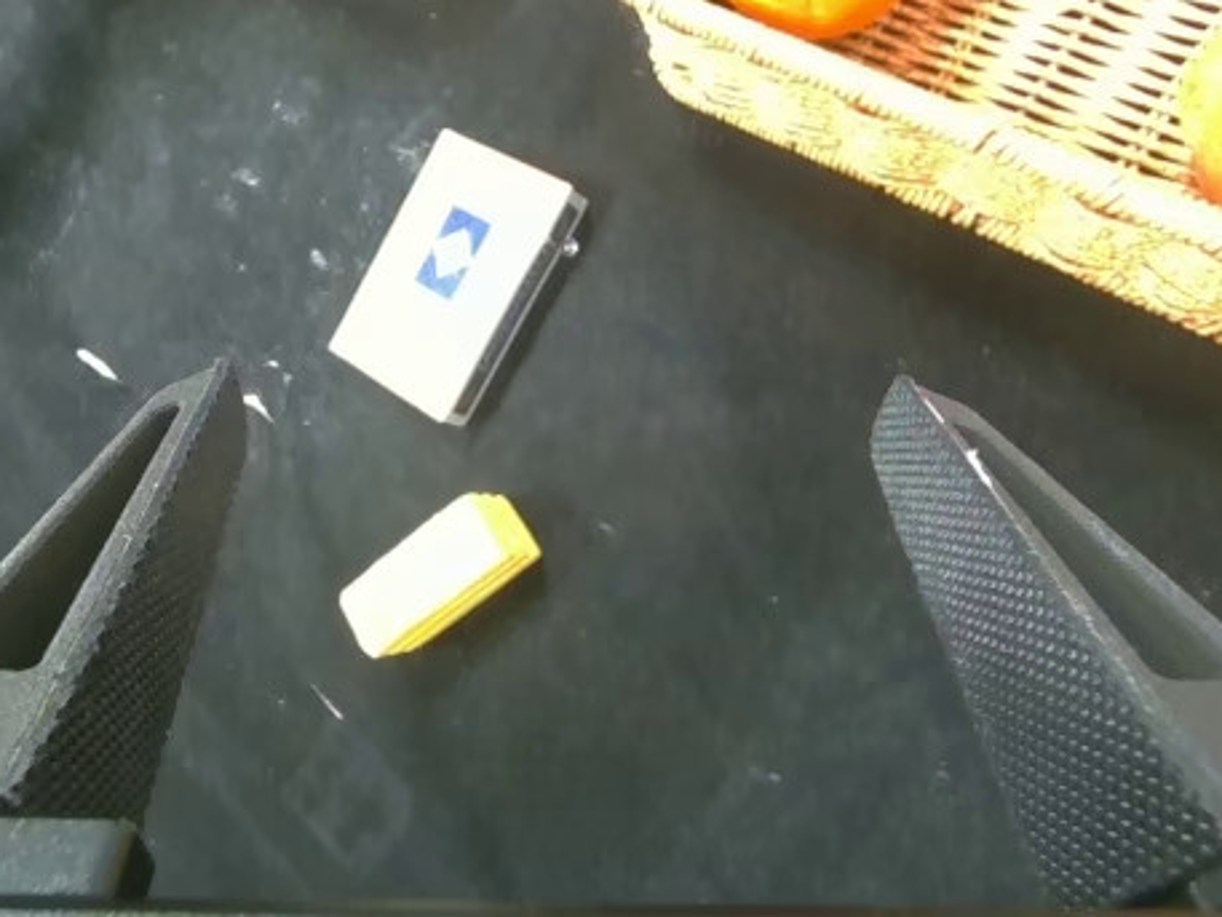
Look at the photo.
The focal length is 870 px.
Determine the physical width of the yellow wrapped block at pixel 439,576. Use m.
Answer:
0.04m.
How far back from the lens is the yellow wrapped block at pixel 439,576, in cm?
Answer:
30cm.
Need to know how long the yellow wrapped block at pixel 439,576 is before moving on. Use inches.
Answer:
3in.
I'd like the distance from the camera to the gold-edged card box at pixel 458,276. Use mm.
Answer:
328mm.
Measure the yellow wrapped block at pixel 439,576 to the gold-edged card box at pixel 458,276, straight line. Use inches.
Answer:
4in.
